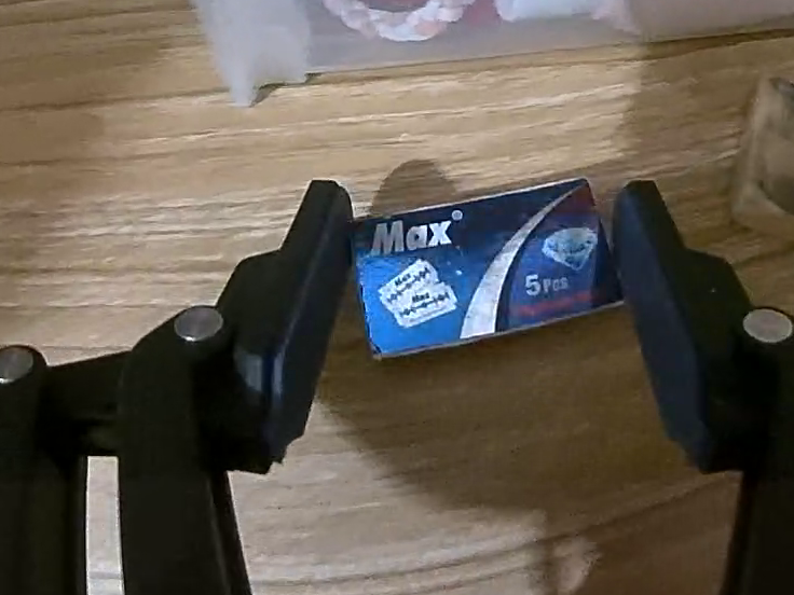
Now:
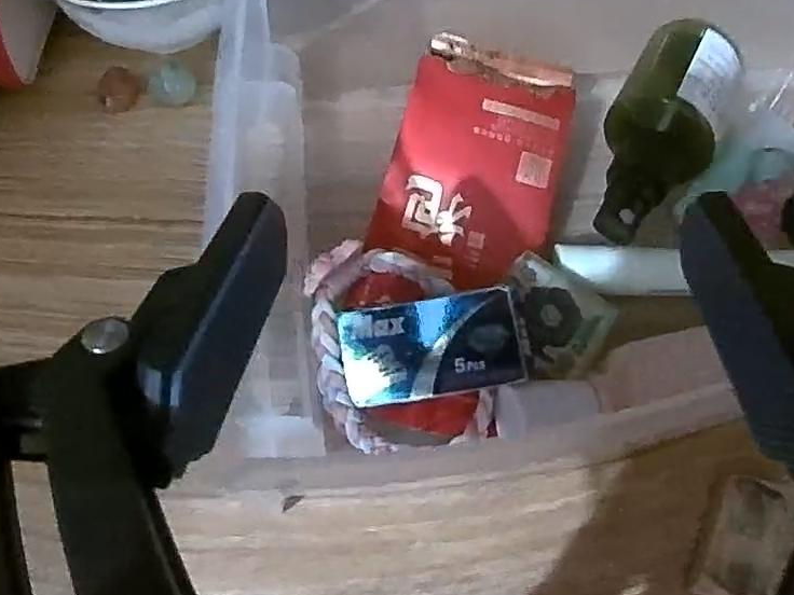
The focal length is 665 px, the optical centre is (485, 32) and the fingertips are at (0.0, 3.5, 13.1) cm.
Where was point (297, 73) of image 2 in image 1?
out of view
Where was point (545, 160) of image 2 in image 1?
out of view
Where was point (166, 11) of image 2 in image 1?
out of view
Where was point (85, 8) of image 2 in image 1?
out of view
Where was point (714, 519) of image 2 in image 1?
[750, 122]
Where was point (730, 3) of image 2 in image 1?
out of view
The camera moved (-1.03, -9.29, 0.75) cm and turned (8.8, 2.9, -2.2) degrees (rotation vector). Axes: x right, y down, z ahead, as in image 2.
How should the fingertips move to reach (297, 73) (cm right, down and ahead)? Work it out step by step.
In image 1: out of view, so can't triangulate
Depth: about 24.1 cm
Right of the camera: about -7.0 cm
Down from the camera: about 1.6 cm
Offset = (right, down, depth) - fingertips = (-7.0, 1.6, 24.1) - (0.0, 3.5, 13.1) = (-7.0, -1.9, 11.0) cm
Between the fingers? no
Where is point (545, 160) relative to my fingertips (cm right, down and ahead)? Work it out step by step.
In image 1: out of view, so can't triangulate
Depth: about 21.5 cm
Right of the camera = (x - centre x) * depth / focal length = (545 - 485) * 21.5 / 665 = 1.9 cm
Down from the camera = (y - centre y) * depth / focal length = (160 - 32) * 21.5 / 665 = 4.1 cm
Offset = (right, down, depth) - fingertips = (1.9, 4.1, 21.5) - (0.0, 3.5, 13.1) = (1.9, 0.6, 8.4) cm
Between the fingers? no
